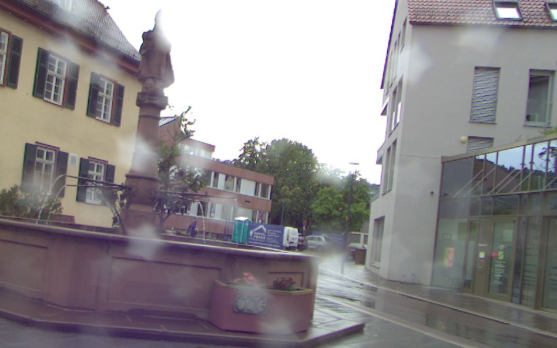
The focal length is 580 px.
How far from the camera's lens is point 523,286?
65.9 feet

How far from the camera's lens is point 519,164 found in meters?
21.3

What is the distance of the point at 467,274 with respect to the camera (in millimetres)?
23342

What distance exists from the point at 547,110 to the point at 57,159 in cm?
2077

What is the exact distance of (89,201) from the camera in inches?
826

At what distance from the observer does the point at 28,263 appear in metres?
6.99

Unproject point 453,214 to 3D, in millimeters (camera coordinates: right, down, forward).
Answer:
(7299, 1702, 26513)

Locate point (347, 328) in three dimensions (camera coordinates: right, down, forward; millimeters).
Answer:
(969, 2163, 8657)

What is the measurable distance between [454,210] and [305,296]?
2019cm

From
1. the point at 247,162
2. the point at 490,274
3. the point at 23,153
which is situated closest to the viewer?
the point at 23,153

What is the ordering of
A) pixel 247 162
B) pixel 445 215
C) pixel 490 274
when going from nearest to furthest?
pixel 490 274 → pixel 445 215 → pixel 247 162

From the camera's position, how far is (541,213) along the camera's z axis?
1975 cm

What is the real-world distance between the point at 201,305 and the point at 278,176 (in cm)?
7116

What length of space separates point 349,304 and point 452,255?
11.5 metres

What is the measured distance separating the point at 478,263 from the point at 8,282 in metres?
19.0

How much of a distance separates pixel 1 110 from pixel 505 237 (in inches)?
721

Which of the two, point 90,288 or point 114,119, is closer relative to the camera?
point 90,288

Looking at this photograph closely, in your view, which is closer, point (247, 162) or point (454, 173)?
point (454, 173)

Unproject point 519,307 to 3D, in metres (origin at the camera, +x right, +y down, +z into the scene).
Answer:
(7.36, 4.06, 19.57)

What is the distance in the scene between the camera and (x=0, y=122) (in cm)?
1683

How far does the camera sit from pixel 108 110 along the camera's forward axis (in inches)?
865

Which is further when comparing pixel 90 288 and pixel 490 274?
pixel 490 274

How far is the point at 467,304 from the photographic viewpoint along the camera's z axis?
19048 mm
